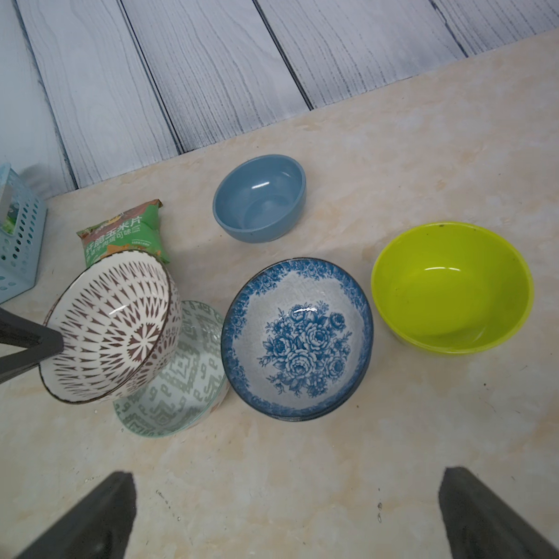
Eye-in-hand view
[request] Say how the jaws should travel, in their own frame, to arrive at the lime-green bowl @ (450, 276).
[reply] 14.9 cm right, 2.6 cm down, 19.8 cm forward
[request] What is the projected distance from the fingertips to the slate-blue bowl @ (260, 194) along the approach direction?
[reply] 35.0 cm
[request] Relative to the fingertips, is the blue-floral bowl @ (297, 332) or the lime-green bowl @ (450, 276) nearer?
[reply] The blue-floral bowl
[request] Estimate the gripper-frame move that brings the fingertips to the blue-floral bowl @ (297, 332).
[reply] 1.1 cm right, 6.4 cm down, 16.9 cm forward
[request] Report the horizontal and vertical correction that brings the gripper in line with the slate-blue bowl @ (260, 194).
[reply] 3.2 cm left, 1.3 cm up
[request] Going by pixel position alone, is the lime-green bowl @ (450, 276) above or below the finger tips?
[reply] Above
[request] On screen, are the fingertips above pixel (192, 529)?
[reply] Yes
